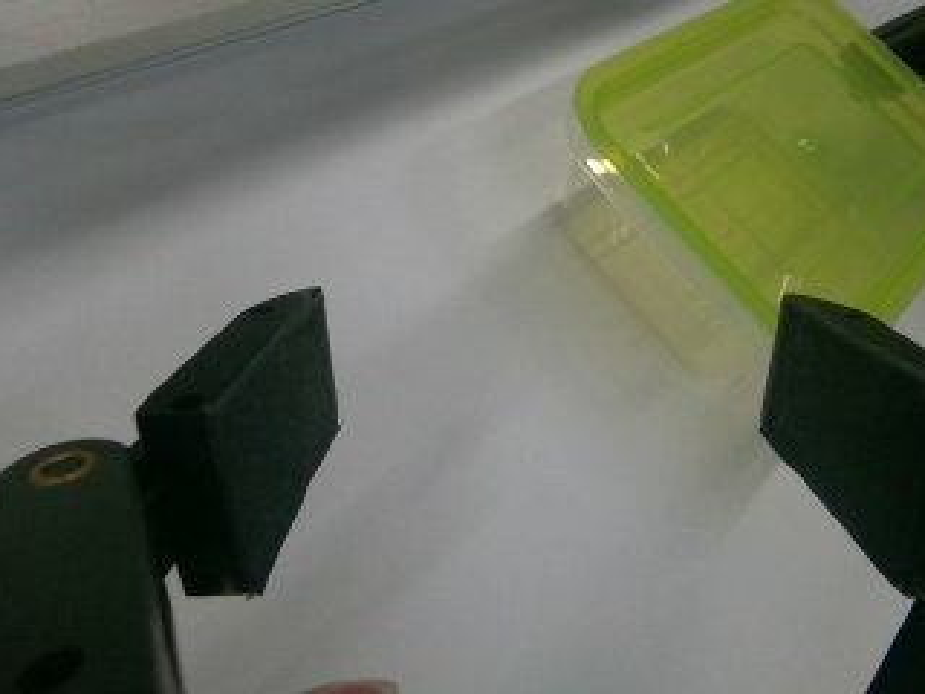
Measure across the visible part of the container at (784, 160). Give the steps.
Real span ≈ 11.4 cm
Edge pixels: (620, 52), (900, 311)
Span in pixels = √((900 - 620)² + (311 - 52)²) = 381 px
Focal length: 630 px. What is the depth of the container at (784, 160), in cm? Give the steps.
Depth = focal length · real span / span in pixels = 630 · 11.4 / 381 = 18.9 cm
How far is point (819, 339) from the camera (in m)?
0.09
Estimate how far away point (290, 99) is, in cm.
20.4
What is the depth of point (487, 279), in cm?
19.8
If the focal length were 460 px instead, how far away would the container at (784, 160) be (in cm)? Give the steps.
Depth = focal length · real span / span in pixels = 460 · 11.4 / 381 = 13.8 cm
